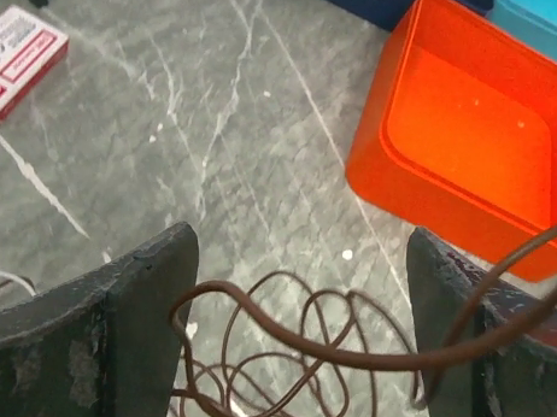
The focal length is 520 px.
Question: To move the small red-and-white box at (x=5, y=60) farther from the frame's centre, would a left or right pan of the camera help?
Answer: Right

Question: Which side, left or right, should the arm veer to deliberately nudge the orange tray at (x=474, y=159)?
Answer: Right

